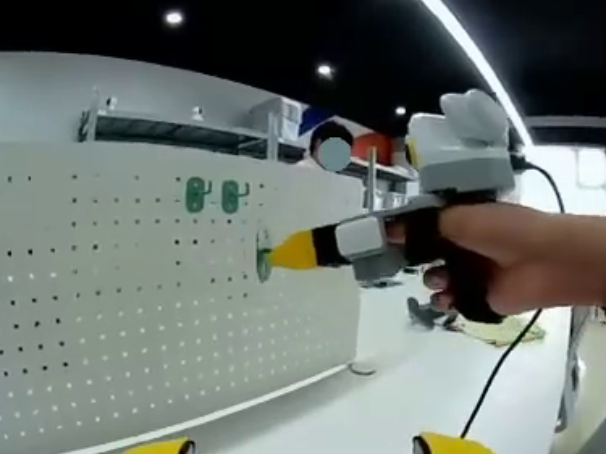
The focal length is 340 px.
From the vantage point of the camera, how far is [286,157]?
3325 millimetres

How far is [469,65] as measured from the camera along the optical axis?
3.339 meters

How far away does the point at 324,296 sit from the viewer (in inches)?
23.07

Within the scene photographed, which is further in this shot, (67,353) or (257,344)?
(257,344)

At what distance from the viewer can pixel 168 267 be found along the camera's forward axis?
0.390 metres

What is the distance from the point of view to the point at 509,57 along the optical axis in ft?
9.520

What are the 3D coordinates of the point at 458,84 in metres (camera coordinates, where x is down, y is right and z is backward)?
(-1.919, 1.987, -3.867)

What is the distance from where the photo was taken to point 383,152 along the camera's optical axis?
488.4 cm

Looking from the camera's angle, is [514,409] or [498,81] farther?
[498,81]

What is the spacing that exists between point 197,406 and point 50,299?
248mm

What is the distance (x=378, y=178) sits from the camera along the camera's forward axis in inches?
175.65

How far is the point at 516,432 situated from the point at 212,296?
47.9 cm

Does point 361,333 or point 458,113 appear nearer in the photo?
point 458,113

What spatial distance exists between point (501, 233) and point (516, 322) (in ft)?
3.060

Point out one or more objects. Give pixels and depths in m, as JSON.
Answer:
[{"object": "white pegboard mounting plate", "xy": [94, 291], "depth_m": 0.324}]

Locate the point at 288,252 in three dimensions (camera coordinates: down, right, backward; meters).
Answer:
(0.018, -0.010, -0.241)

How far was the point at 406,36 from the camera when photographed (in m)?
2.970

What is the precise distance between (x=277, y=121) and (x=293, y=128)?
218mm
